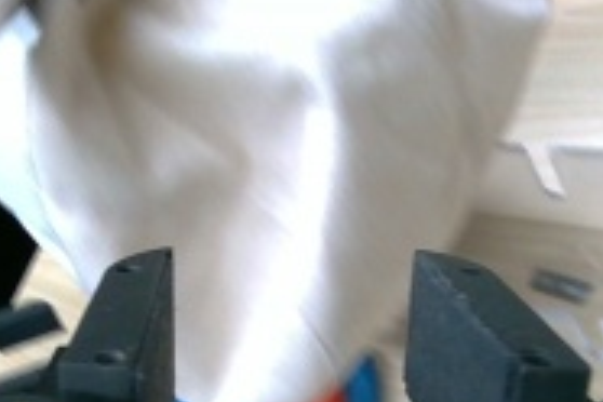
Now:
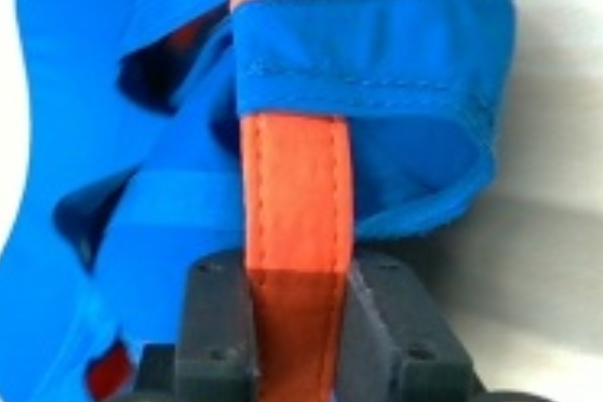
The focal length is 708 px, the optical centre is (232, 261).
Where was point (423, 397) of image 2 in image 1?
on the gripper
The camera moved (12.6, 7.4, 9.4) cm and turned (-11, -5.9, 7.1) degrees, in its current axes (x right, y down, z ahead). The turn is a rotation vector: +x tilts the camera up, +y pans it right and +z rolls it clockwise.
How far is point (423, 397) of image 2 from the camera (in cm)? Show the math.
Same point in image 1: it moves with the camera, so can't triangulate
Depth by eye ≈ 7.4 cm
